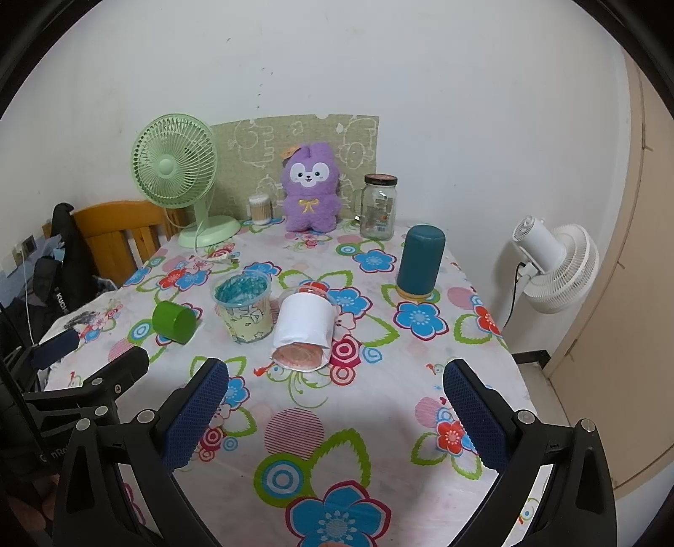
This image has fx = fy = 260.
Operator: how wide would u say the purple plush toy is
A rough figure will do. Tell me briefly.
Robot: About 5 inches, judging by the image.
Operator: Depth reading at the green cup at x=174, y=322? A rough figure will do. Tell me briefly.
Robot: Close to 11 inches.
